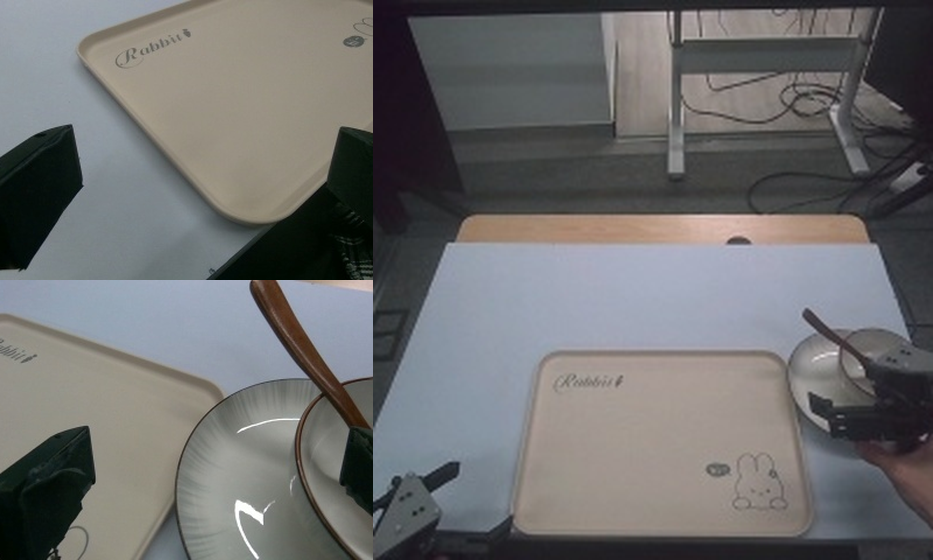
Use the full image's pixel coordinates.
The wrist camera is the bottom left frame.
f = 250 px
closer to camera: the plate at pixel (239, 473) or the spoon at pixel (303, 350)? spoon
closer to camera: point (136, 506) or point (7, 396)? point (136, 506)
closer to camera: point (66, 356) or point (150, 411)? point (150, 411)
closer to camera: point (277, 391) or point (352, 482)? point (352, 482)
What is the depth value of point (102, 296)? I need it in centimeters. 38.4
